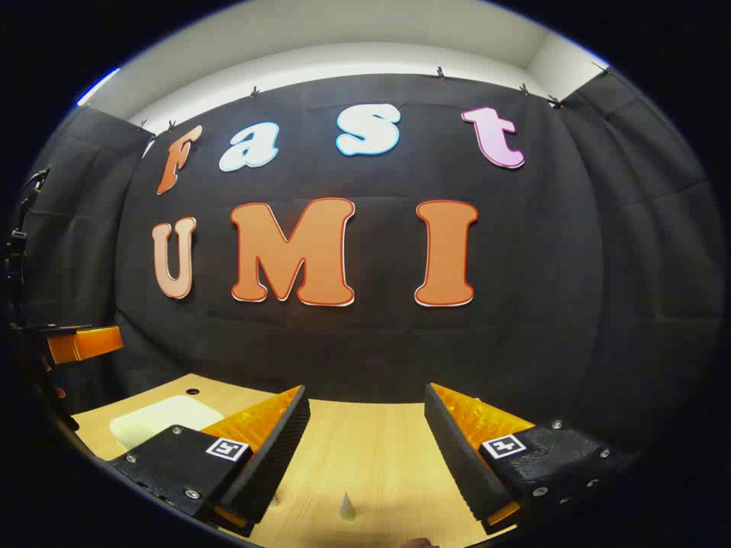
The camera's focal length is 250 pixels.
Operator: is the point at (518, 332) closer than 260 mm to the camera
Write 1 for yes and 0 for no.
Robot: 0
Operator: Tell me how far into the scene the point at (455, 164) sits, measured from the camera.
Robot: 554 mm
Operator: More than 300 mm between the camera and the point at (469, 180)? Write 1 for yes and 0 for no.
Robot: 1
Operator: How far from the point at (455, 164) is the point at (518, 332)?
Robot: 564 mm
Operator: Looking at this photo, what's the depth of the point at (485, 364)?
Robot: 616 mm
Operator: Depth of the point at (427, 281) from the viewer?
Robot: 595 mm
